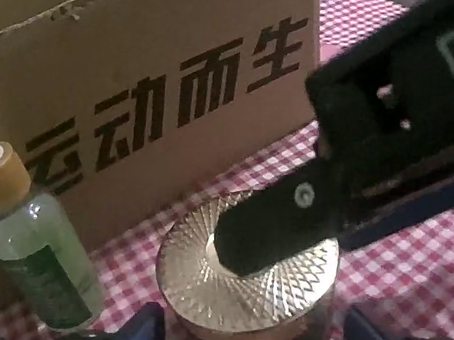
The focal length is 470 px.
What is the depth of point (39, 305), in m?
0.169
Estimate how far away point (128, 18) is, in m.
0.162
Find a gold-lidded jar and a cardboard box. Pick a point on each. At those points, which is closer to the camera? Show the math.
Gold-lidded jar: pixel (257, 330), depth ≈ 12.5 cm
Cardboard box: pixel (135, 53), depth ≈ 17.3 cm
Comparison: 12.5 < 17.3
Closer to the camera: gold-lidded jar
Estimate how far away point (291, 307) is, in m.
0.127
